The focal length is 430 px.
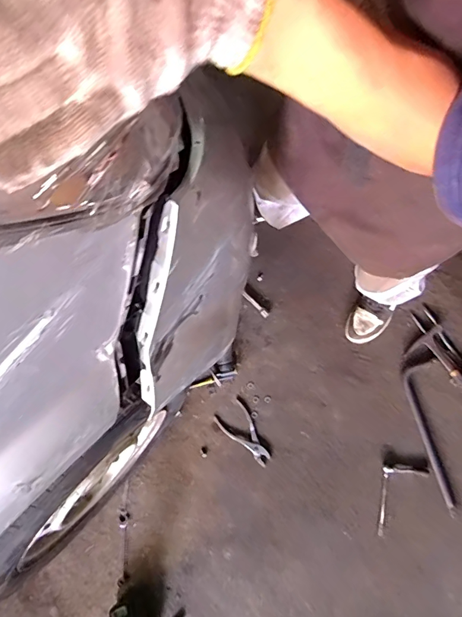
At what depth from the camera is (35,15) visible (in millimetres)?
155

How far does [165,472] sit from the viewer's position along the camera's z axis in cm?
126.8

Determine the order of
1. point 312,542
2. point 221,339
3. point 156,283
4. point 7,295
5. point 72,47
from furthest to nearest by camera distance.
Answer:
1. point 312,542
2. point 221,339
3. point 156,283
4. point 7,295
5. point 72,47

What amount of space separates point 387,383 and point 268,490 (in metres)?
0.48

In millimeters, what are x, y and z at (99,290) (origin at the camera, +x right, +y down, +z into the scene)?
(-112, -15, 363)

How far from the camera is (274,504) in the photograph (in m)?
1.25

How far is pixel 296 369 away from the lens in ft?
4.35

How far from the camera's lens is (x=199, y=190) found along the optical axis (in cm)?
39.2

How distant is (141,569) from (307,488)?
1.728 feet

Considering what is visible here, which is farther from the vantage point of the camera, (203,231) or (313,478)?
(313,478)

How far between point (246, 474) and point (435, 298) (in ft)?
2.64

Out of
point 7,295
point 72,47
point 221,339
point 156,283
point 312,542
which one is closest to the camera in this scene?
point 72,47

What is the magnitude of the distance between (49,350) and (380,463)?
1174 millimetres

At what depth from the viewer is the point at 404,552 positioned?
3.890 feet

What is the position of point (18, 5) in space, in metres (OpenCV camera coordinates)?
(-0.077, -0.109, 0.153)

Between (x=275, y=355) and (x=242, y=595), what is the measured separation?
68.5 centimetres

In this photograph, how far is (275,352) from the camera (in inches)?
52.93

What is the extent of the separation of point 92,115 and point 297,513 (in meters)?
1.27

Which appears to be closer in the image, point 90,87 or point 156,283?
point 90,87

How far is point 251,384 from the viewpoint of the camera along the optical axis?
4.346ft

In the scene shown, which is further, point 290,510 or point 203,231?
point 290,510

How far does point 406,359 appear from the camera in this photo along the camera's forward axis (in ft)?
4.28

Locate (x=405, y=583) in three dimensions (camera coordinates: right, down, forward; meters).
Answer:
(0.480, 0.756, 1.170)
